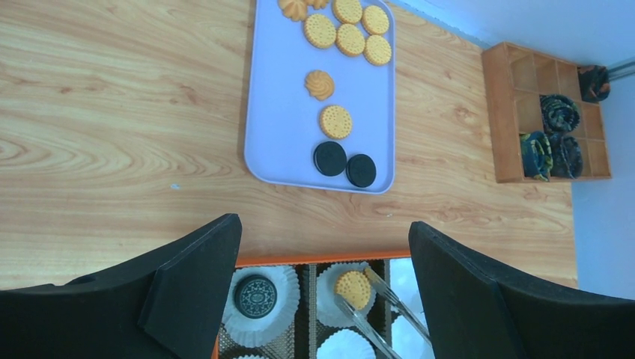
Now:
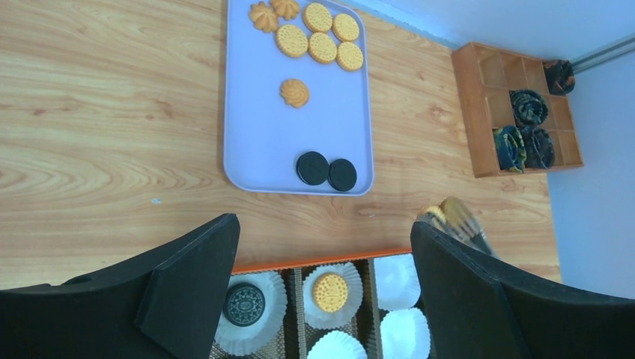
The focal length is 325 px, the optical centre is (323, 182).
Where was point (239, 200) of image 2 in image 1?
[258, 190]
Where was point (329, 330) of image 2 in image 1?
[340, 328]
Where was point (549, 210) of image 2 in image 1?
[571, 221]
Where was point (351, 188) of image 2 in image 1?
[370, 185]
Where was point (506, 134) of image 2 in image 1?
[534, 141]
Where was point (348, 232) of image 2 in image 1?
[364, 230]
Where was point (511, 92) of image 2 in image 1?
[542, 96]
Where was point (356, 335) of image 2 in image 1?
[366, 335]
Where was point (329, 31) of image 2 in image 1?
[358, 22]
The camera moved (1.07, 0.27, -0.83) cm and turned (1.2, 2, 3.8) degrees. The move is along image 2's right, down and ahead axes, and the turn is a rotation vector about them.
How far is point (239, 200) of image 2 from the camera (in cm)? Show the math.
Same point in image 1: (258, 190)
Lens distortion: small
Without the rotation = (258, 190) rotated by (-1.2, -2, -3.8) degrees = (247, 202)
Disparity in x = 247 - 239 = 8 px, too small to triangulate
Depth by eye ~ 39.4 cm
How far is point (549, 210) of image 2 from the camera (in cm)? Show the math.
Same point in image 1: (571, 221)
Lens distortion: small
Without the rotation = (571, 221) rotated by (-1.2, -2, -3.8) degrees = (556, 211)
Disparity in x = 556 - 549 = 7 px, too small to triangulate
Depth by eye ~ 73.7 cm
